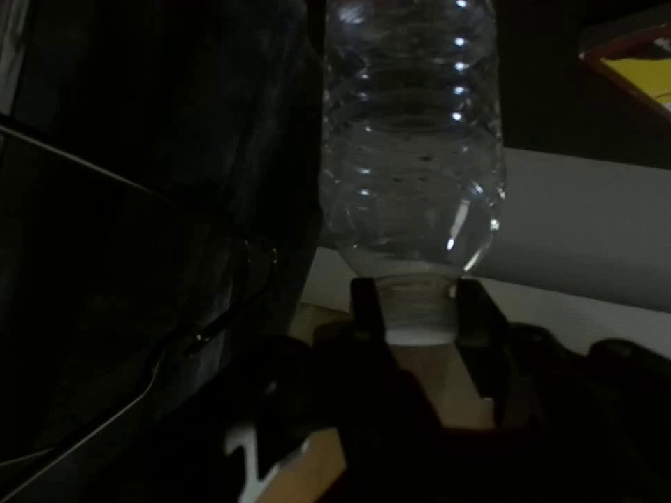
Is the bottle at [413, 154] more distant from the camera than 20 centimetres? Yes or no? -> no
depth from camera for the spot at pixel [523, 52] -> Close to 42.7 centimetres.
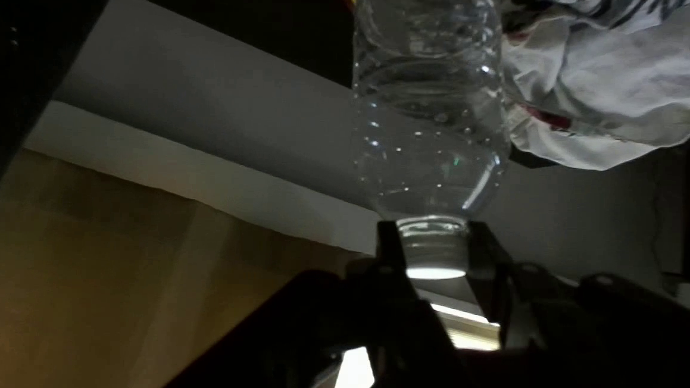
Is the spot at pixel [174, 173] more distant from the camera than 200 centimetres? Yes or no? -> no
depth from camera for the spot at pixel [289, 28] -> Close to 60.5 centimetres.
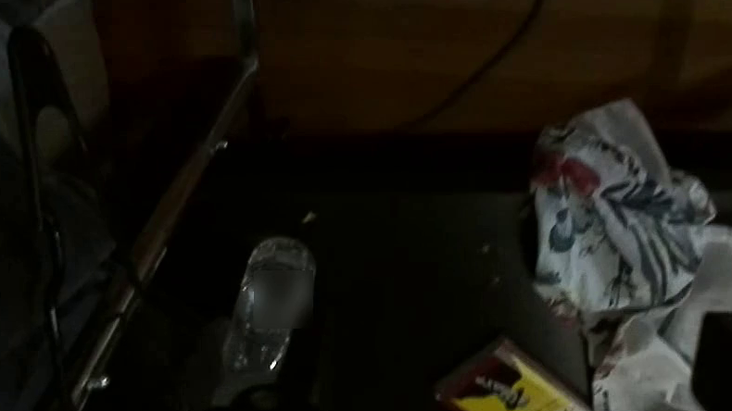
Is the spot at pixel [511, 330] more distant from the camera than 100 centimetres? Yes or no? -> no
depth from camera for the spot at pixel [201, 341] -> Close to 63.2 centimetres.
